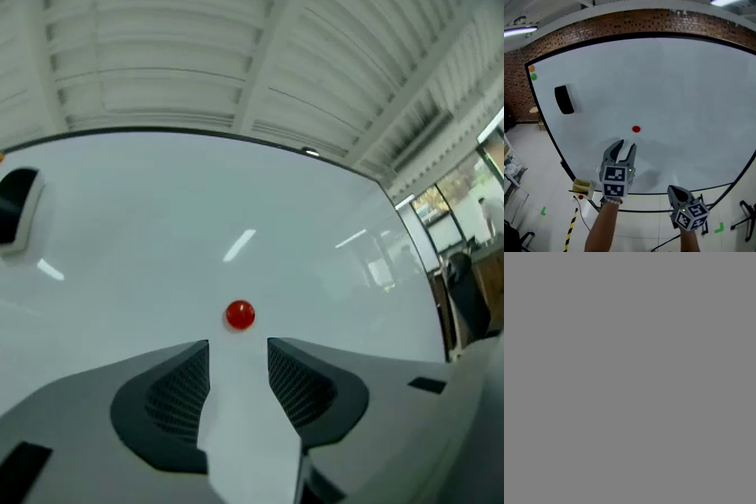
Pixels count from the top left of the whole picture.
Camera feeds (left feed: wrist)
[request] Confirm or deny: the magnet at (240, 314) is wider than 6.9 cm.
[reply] no
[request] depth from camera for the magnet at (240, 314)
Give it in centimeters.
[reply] 16.5
